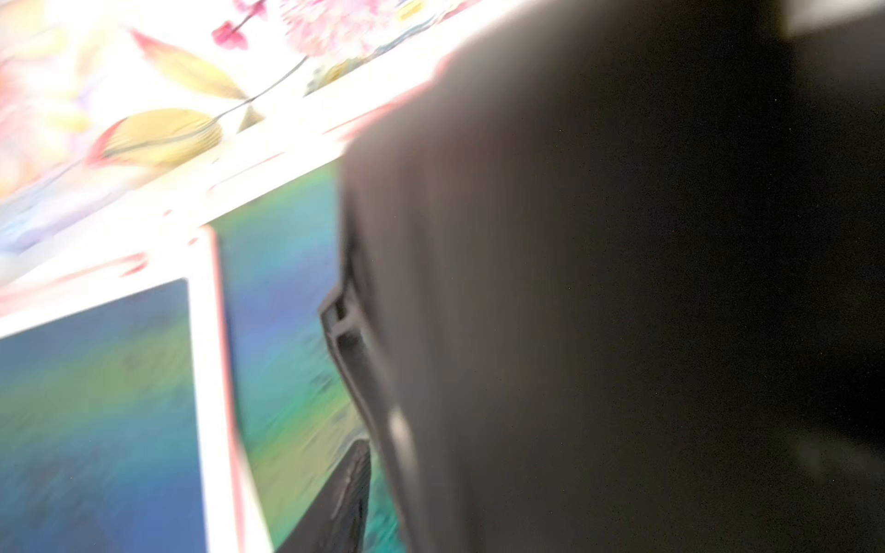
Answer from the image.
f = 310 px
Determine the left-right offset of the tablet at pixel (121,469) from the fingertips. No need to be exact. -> Just about 0.14 m left.
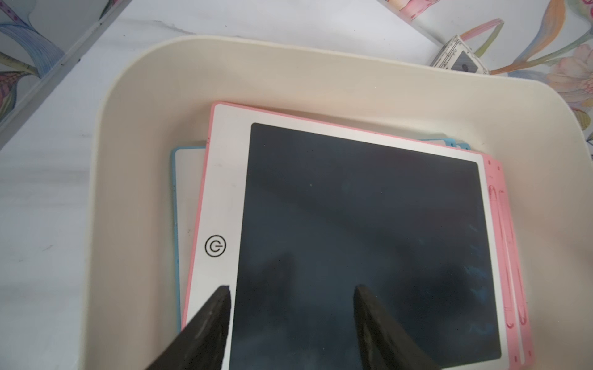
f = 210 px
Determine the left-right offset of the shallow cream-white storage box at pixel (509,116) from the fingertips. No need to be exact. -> Just about 0.22 m right.
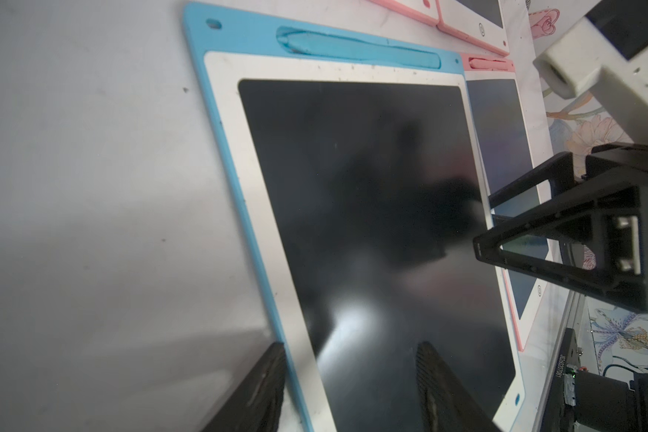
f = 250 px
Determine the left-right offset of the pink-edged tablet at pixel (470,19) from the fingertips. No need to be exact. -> Just about 0.12 m right.
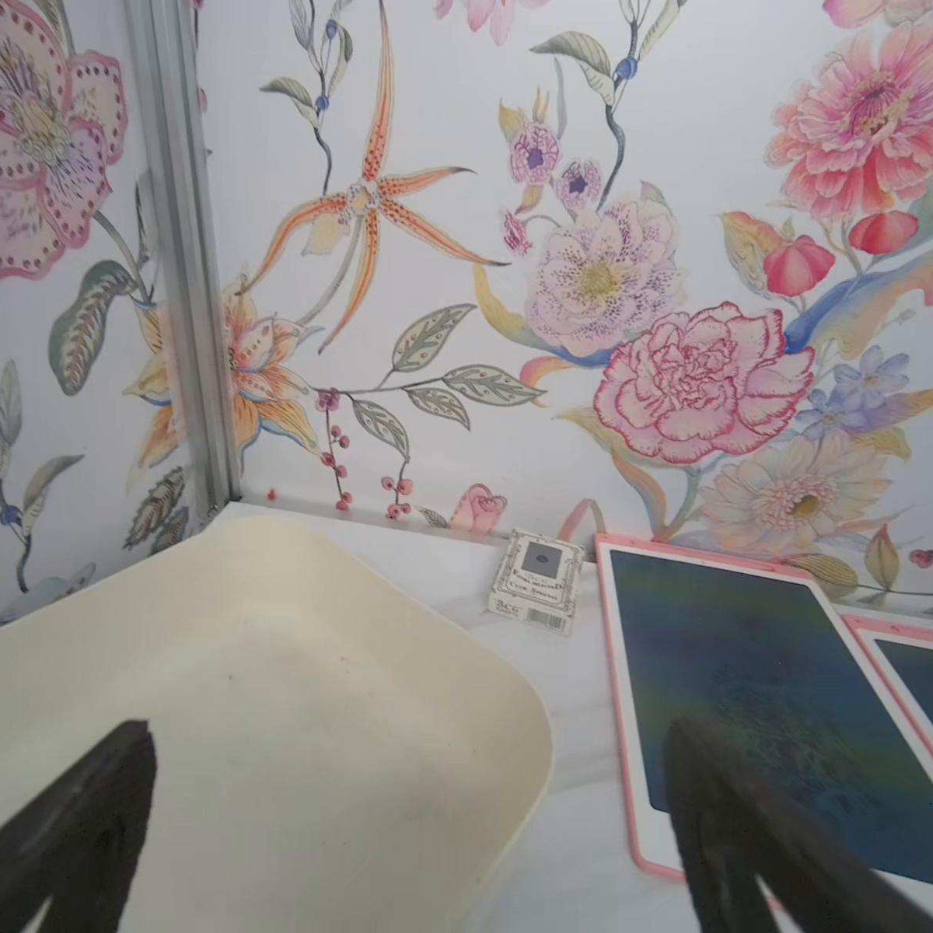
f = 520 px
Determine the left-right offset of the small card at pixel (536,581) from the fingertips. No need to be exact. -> Just about 0.10 m right.
